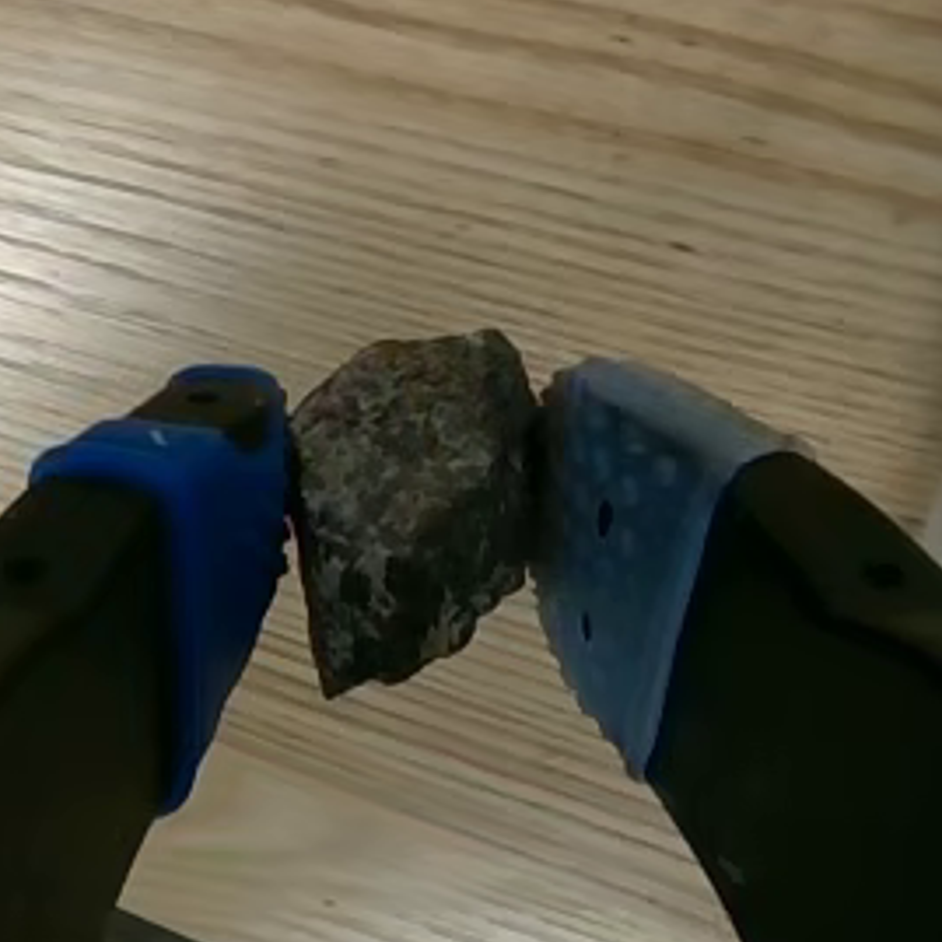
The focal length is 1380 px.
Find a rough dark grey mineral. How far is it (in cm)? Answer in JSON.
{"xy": [411, 439], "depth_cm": 12.8}
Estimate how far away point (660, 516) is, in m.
0.12
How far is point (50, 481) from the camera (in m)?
0.11
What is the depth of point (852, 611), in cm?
9.5
